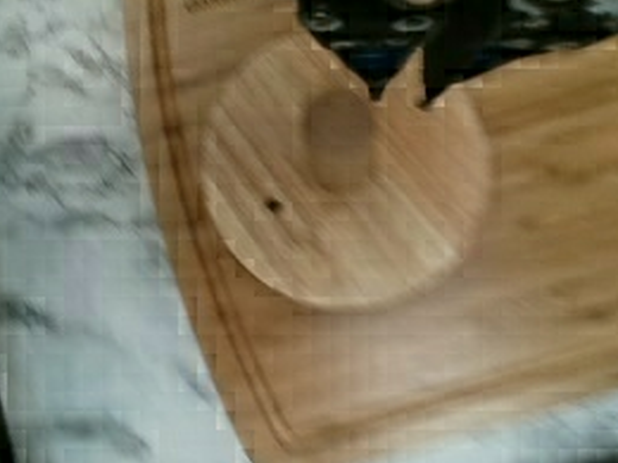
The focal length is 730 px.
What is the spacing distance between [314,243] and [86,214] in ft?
0.462

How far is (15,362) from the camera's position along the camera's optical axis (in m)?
0.404

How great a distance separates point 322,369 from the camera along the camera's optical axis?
0.376m

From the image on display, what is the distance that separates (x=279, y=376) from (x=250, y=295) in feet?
0.144

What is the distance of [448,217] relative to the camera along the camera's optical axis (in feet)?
1.182

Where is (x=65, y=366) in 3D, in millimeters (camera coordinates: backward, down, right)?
(-401, 75, -134)

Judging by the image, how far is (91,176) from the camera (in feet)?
1.370

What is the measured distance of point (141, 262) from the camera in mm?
408

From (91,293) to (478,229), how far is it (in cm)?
21.4

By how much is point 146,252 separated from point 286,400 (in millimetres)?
114

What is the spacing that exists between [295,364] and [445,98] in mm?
155

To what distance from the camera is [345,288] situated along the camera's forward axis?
35.8cm

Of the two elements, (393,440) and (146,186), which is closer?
(393,440)

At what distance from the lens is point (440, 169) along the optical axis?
36.4 centimetres

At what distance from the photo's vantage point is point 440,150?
0.366m

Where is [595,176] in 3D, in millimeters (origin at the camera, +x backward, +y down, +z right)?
(-385, -28, 147)

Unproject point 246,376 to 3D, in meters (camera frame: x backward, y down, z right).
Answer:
(-0.379, 0.075, -0.033)

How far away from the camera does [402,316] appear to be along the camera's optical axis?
0.378 m

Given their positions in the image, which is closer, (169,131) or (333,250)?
(333,250)

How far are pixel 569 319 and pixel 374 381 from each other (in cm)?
10.2
